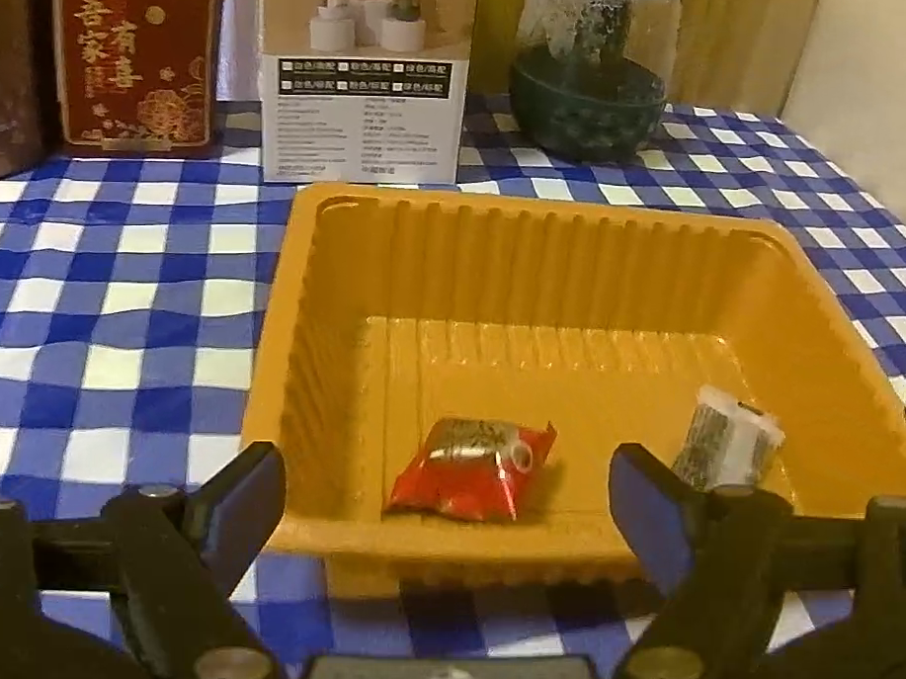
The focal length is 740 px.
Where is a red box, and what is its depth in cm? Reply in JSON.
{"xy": [136, 42], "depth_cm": 43.5}
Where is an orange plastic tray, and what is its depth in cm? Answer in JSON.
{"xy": [539, 255], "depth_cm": 38.2}
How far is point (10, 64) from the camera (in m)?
0.408
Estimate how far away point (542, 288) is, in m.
0.390
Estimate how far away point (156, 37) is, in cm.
43.6
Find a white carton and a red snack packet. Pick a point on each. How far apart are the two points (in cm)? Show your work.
White carton: pixel (369, 33), depth: about 43.6 cm
Red snack packet: pixel (475, 467), depth: about 27.7 cm
Difference across the image: about 23.1 cm
Depth difference = 43.6 - 27.7 = 15.9 cm
Straight-line distance = sqrt(difference across the image^2 + depth difference^2) = sqrt(23.1^2 + 15.9^2) = 28.0 cm
